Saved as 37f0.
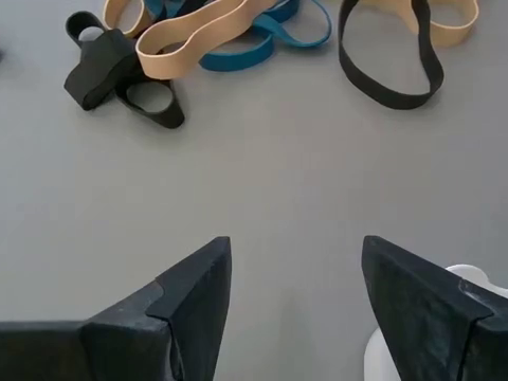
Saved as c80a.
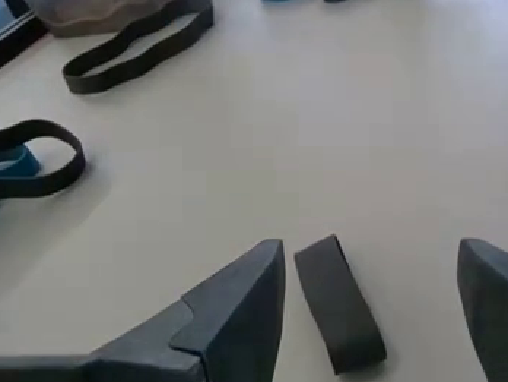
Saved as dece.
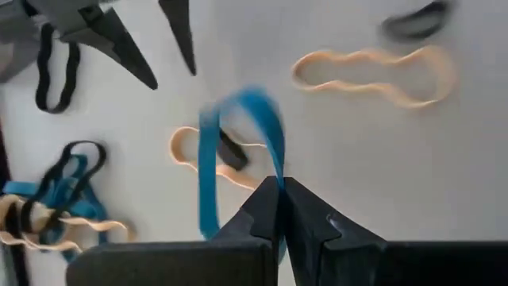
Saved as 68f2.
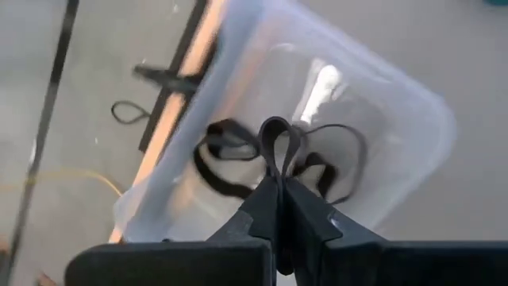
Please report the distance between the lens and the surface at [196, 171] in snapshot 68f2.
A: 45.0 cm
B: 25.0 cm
B
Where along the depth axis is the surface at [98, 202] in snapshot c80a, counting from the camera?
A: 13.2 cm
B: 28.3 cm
B
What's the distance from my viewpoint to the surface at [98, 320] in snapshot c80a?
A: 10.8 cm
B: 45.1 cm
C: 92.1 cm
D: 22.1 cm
D
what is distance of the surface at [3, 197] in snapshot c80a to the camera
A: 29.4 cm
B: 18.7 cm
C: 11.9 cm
A
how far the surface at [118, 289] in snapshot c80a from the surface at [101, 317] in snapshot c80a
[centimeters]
1.4 cm
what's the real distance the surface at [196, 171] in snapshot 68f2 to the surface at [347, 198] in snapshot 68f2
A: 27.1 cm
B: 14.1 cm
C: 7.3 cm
B
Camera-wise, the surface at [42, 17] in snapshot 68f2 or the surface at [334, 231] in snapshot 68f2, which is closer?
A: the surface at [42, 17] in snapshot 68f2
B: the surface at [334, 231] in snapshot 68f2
B
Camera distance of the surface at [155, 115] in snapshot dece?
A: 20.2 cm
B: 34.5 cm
B
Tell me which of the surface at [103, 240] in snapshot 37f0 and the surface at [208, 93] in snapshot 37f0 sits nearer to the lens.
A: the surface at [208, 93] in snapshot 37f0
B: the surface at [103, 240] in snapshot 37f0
B
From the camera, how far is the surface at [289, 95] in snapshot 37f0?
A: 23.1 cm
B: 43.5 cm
A
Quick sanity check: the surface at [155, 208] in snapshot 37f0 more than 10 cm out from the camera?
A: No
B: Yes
B
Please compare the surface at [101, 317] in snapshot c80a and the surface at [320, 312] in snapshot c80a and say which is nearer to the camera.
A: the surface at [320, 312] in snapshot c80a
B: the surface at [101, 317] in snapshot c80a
A
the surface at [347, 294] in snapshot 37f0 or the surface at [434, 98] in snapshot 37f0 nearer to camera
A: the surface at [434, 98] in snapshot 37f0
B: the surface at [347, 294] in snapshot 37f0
B
